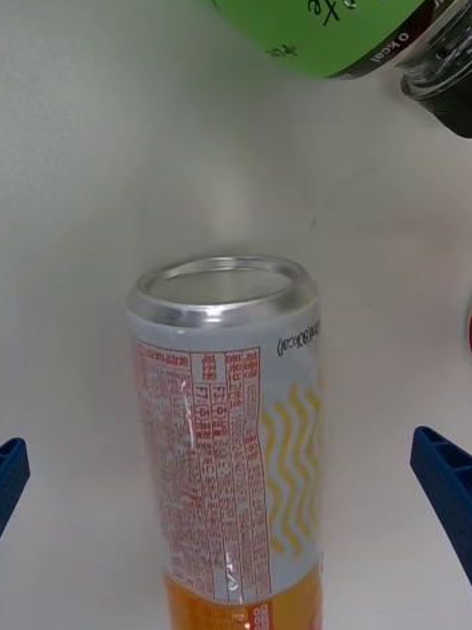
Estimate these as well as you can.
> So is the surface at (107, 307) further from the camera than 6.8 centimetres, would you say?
Yes.
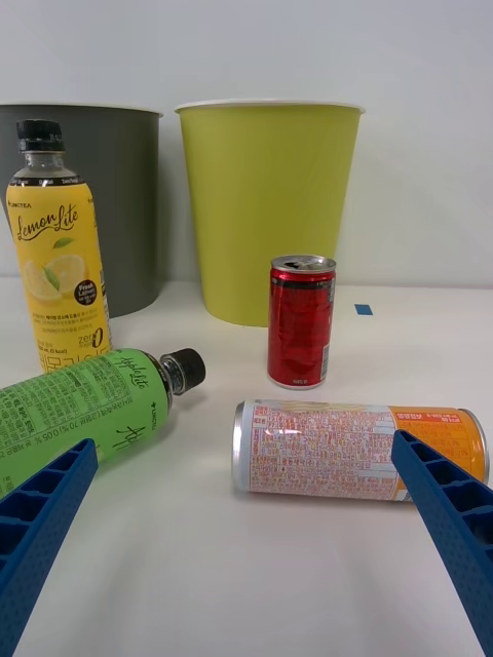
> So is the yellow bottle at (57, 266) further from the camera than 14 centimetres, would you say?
Yes.
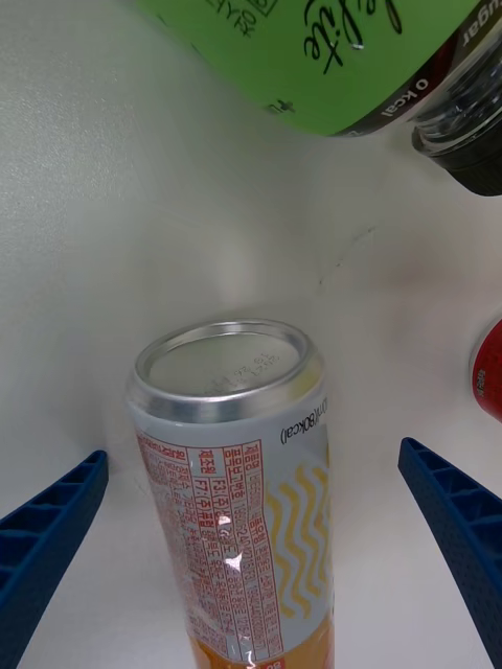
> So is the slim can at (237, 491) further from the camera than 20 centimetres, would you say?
No.
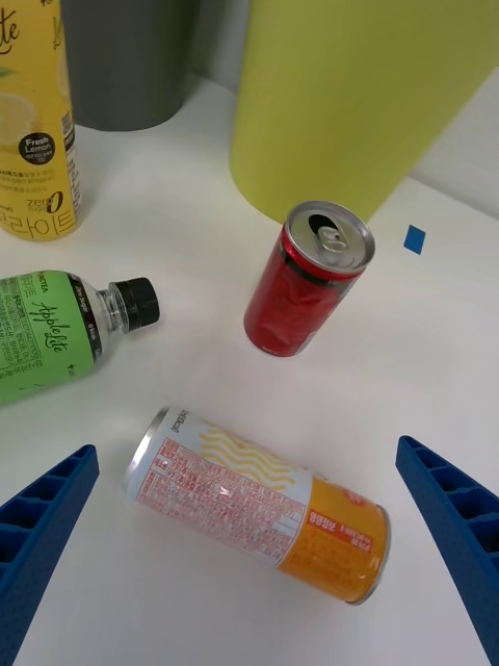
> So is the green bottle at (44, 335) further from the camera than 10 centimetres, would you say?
Yes.
